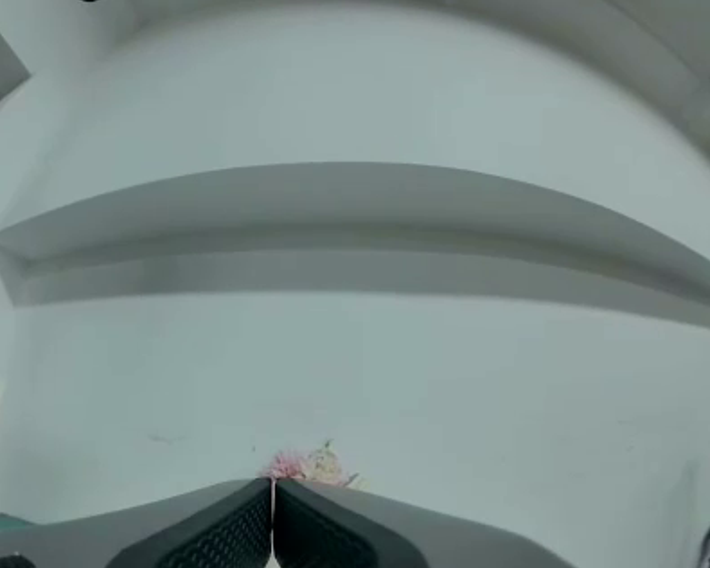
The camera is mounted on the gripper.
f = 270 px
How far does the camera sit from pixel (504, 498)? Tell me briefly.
The range from the camera to pixel (504, 498) is 363mm.
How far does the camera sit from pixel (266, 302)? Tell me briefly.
The range from the camera to pixel (266, 302) is 457mm.
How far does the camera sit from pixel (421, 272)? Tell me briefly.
The range from the camera to pixel (421, 272) is 523mm.
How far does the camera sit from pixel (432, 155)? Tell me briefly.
The range from the camera to pixel (432, 155) is 437mm.
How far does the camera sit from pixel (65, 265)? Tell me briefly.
The range from the camera to pixel (65, 265) is 442mm.
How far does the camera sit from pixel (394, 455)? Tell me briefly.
The range from the camera to pixel (394, 455) is 374mm.
